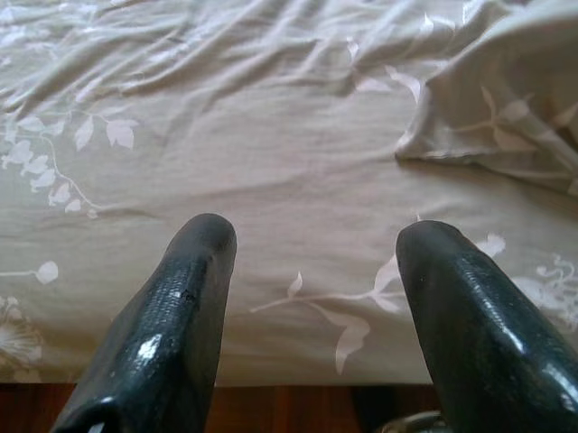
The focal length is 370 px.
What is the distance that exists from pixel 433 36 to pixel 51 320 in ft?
1.436

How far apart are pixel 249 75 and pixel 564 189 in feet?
0.947

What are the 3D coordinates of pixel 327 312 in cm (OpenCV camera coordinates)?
(2.9, 7.8, 28.7)

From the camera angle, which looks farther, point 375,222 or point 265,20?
point 265,20

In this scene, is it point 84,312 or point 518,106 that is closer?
point 518,106

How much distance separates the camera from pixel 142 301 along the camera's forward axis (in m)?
0.062

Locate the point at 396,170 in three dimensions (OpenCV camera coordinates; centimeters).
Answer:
(9.0, -3.7, 30.7)

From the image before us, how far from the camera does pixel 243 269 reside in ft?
0.987

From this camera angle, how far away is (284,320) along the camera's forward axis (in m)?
0.293

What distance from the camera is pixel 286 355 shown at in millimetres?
299

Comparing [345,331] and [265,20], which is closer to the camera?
[345,331]

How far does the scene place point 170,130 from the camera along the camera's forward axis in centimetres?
35.1

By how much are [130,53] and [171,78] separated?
2.50 inches

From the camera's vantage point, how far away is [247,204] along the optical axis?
317mm

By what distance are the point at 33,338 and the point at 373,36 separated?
426 mm

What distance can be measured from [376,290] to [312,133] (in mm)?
149

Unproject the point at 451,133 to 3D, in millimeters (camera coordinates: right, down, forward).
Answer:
(130, -65, 292)

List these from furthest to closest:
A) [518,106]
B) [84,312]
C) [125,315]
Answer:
1. [84,312]
2. [518,106]
3. [125,315]

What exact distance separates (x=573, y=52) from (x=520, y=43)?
3.0 cm

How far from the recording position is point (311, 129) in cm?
33.1

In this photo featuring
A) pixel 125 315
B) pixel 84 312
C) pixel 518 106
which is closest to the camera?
pixel 125 315

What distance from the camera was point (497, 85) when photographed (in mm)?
259

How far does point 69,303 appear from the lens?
32.0cm
